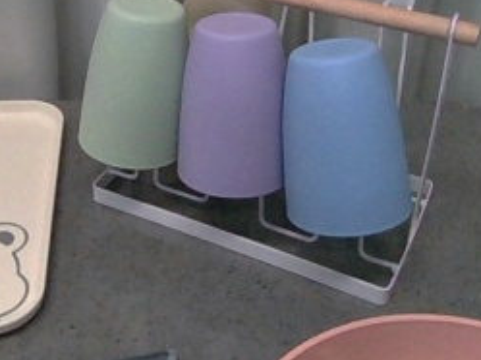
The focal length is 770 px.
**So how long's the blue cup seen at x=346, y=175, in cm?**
11.9 centimetres

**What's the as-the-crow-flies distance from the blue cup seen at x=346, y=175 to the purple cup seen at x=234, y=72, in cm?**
9.1 centimetres

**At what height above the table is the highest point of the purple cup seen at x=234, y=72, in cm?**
16.5 centimetres

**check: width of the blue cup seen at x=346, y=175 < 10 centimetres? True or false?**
true

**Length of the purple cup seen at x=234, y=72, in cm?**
11.9 centimetres

